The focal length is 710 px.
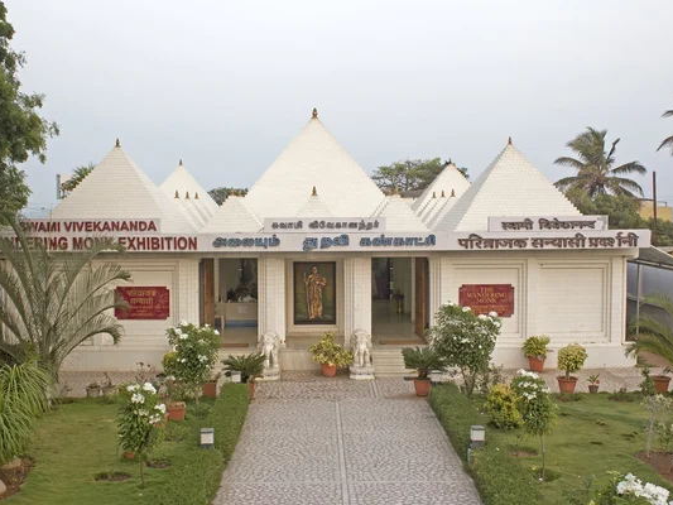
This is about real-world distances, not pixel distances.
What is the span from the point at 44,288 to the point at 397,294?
1771cm

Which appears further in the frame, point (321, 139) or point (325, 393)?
point (321, 139)

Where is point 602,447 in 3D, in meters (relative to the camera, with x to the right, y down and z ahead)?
(5.10, 3.73, 13.67)

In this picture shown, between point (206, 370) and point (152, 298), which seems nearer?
point (206, 370)

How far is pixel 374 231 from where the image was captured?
2071cm

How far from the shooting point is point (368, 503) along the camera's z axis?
1114cm

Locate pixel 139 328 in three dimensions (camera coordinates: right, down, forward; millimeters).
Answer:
(-5939, 2303, 21422)

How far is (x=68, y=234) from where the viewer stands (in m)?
20.7

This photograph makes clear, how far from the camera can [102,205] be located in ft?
71.9

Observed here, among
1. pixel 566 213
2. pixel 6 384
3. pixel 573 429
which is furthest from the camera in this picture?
pixel 566 213

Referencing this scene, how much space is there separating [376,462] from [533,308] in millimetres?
10098

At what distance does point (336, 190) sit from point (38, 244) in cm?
1202

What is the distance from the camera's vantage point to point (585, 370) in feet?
69.8

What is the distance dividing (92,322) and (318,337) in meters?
8.79

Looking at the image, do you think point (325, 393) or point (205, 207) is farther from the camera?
point (205, 207)

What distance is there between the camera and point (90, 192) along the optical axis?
22.1 metres

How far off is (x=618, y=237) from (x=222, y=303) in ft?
46.4

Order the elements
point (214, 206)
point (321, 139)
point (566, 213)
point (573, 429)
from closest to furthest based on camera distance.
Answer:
point (573, 429) → point (566, 213) → point (321, 139) → point (214, 206)

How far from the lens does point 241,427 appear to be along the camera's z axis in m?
15.1

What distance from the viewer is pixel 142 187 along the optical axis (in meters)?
22.0

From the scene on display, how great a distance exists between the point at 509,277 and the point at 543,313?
1.55 meters

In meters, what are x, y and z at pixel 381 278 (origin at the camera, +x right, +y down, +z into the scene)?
(2.31, 1.32, 36.24)

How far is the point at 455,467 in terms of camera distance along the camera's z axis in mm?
12846
